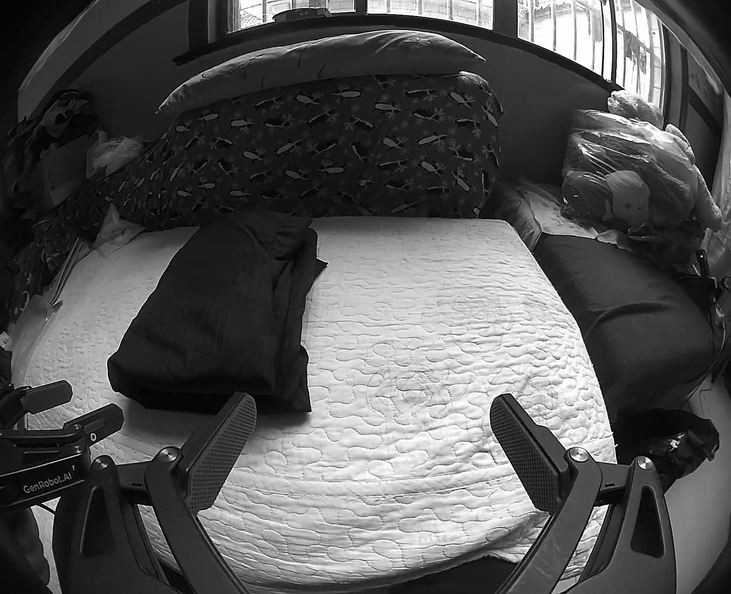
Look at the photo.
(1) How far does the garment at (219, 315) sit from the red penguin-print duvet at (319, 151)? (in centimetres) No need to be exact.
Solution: About 43 cm
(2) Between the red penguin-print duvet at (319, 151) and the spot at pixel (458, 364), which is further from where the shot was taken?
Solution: The red penguin-print duvet at (319, 151)
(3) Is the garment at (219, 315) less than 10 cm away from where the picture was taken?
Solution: Nope
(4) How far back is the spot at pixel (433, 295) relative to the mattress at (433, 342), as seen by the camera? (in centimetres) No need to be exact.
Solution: About 5 cm
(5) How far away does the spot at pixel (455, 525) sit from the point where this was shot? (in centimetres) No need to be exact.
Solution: About 18 cm
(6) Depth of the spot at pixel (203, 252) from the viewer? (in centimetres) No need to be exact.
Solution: About 33 cm
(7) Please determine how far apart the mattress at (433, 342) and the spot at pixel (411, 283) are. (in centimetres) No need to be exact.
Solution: About 10 cm
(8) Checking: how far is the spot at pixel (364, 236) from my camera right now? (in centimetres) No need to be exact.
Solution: About 47 cm
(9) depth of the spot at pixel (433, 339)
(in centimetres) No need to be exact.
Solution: About 31 cm
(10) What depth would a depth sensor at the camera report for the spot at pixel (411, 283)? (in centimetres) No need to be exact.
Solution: About 38 cm
